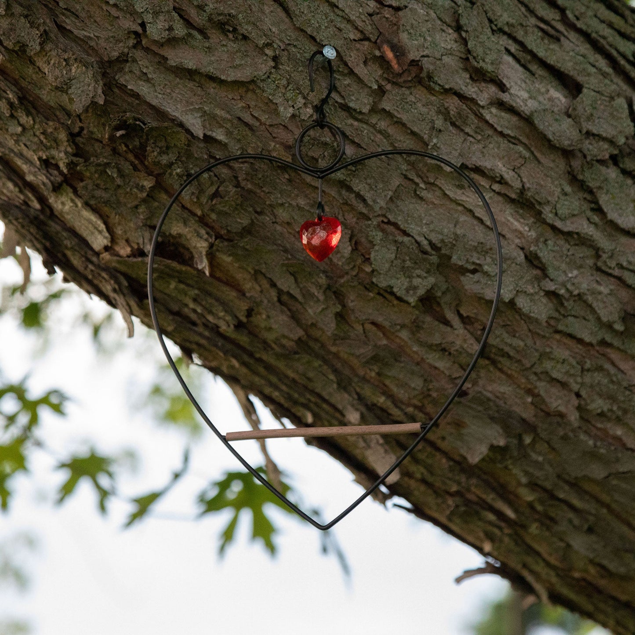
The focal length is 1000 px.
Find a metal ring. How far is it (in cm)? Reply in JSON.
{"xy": [321, 125], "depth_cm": 52.2}
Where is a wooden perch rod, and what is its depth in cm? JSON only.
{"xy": [329, 431], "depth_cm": 47.7}
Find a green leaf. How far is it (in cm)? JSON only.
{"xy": [241, 502], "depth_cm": 71.7}
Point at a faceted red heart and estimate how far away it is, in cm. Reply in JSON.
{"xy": [321, 237], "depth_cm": 51.9}
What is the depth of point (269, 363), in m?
0.59
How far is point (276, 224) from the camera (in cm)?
55.0
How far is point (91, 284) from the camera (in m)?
0.58
